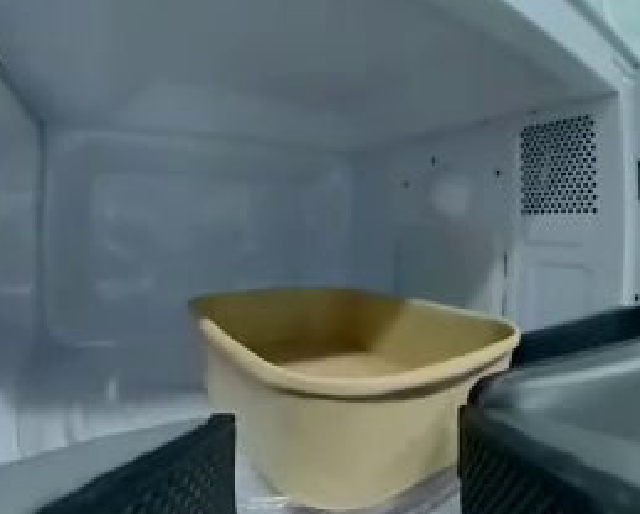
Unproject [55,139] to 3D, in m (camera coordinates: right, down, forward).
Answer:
(-0.200, -0.085, 0.241)

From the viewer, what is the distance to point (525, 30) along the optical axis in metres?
0.112

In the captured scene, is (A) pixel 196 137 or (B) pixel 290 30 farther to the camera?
(A) pixel 196 137

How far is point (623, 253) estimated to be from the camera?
160mm

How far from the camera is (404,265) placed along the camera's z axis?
1.009ft

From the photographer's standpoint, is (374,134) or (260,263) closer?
(374,134)

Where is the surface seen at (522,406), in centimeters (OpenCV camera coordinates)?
(5.3, 4.0, 8.7)

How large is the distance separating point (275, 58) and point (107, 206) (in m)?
0.200

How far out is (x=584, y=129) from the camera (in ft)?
0.562

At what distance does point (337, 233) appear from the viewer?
37.6 cm

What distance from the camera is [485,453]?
76 mm

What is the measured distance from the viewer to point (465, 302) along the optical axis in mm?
250

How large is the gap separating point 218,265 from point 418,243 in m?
0.175

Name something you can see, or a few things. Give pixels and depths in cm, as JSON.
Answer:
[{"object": "white microwave", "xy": [156, 45], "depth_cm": 14.2}]

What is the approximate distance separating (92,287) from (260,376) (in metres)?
0.242

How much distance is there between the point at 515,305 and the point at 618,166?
4.07 inches

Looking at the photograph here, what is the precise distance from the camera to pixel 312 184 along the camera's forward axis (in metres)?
0.360

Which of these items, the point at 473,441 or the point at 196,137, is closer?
the point at 473,441
